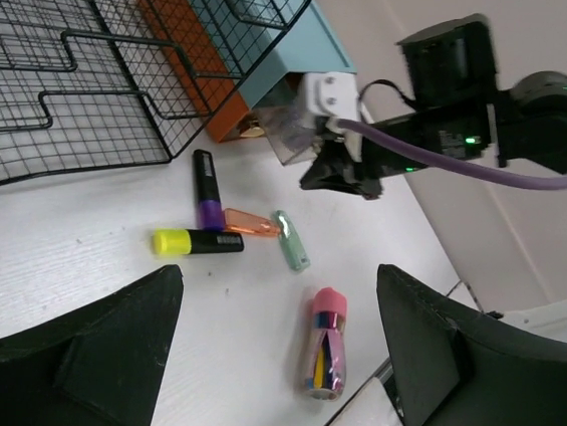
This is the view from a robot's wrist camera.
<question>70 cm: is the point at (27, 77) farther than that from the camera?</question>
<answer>Nope</answer>
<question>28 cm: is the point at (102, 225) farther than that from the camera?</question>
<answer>Yep</answer>
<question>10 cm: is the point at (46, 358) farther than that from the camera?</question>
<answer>Nope</answer>
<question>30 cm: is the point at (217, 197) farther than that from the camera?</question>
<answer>Yep</answer>
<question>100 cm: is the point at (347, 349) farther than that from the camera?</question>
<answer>Nope</answer>
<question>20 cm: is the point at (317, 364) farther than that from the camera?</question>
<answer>Yep</answer>
